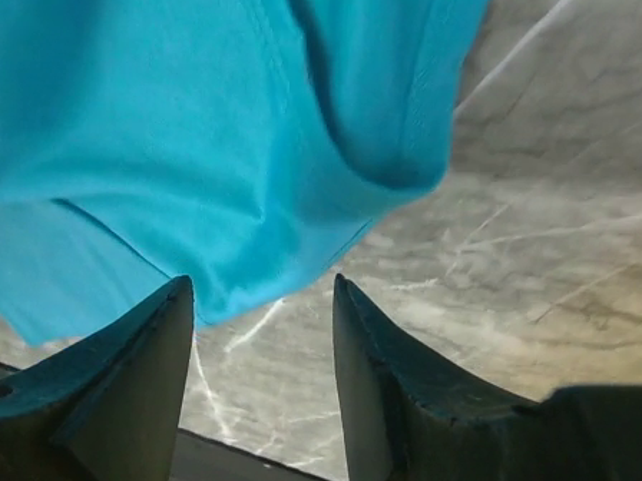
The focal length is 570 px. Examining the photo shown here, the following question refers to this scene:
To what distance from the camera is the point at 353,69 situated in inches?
5.61

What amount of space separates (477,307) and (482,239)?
3.3cm

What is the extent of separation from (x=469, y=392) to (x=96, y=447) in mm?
50

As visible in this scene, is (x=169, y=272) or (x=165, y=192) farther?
(x=169, y=272)

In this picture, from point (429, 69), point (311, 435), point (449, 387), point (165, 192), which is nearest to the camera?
point (449, 387)

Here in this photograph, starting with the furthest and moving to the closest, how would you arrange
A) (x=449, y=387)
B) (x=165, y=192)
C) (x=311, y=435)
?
(x=311, y=435)
(x=165, y=192)
(x=449, y=387)

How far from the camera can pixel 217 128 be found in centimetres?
18.1

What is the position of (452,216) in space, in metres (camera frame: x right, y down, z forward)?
(0.042, -0.008, 0.185)

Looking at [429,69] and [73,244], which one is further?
[73,244]

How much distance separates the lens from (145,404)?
98 mm

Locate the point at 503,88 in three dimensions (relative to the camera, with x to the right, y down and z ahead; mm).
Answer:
(48, -41, 151)

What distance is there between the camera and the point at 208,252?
224mm

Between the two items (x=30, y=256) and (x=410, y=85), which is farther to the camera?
(x=30, y=256)

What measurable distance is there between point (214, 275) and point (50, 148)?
0.261ft

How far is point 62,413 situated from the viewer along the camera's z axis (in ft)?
0.21

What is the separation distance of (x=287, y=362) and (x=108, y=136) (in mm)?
136

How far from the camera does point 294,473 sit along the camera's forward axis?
0.35 meters

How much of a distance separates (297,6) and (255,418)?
0.24 metres

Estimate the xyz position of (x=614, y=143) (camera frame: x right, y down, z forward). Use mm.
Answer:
(78, -26, 154)

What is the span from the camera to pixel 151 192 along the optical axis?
0.675 feet

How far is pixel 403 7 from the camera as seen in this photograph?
135mm

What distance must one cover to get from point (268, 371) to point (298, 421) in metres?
0.04

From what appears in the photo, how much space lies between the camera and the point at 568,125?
15.4 cm
